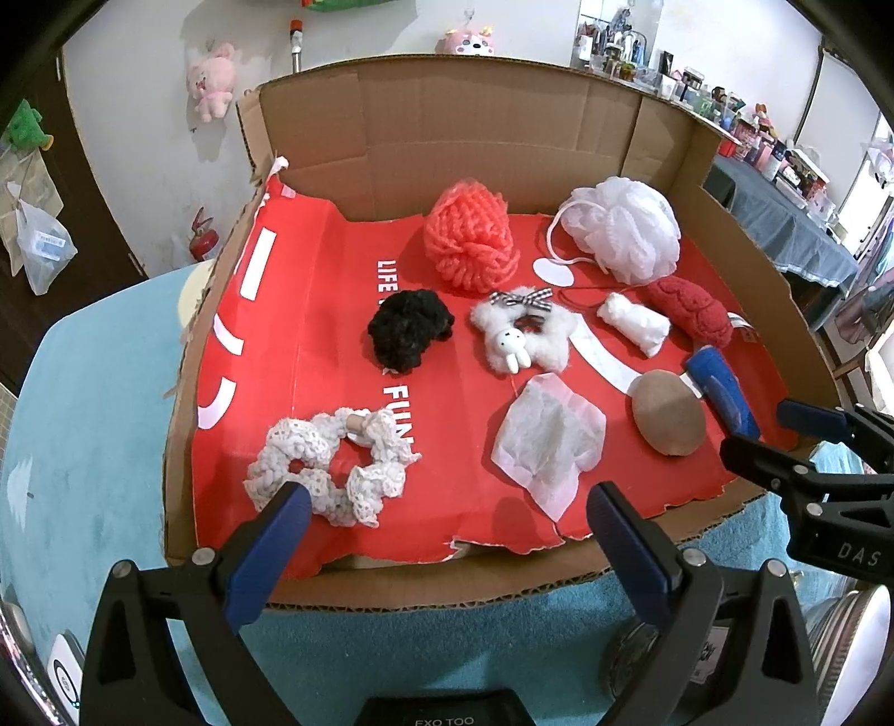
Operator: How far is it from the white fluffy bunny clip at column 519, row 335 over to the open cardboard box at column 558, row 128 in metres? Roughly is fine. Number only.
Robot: 0.18
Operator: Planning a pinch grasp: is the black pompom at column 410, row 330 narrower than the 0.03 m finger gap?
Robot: nope
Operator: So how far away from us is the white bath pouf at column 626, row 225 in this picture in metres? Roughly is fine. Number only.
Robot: 0.19
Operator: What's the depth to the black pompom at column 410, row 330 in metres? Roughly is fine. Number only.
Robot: 0.16
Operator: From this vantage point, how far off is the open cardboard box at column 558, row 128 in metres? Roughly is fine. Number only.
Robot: 0.19
